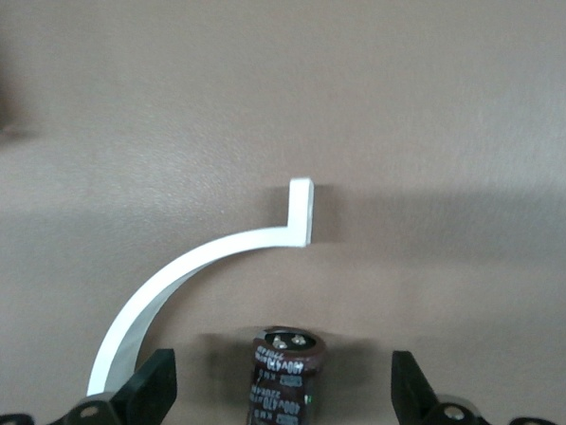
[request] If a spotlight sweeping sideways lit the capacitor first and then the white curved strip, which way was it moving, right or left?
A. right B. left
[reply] B
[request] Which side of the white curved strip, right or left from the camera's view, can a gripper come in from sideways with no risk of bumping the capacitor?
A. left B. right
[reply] A
